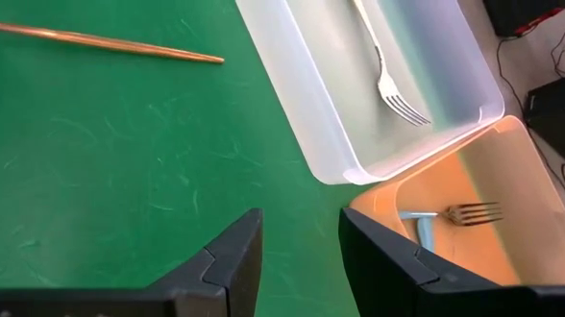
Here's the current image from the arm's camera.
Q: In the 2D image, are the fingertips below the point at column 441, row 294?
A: no
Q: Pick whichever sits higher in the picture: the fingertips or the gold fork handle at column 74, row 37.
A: the gold fork handle at column 74, row 37
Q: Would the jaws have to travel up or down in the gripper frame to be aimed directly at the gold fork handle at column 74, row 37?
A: up
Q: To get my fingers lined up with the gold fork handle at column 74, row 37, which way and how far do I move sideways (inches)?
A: 5.9 inches to the left
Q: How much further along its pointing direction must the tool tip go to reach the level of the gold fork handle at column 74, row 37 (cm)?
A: approx. 13.3 centimeters
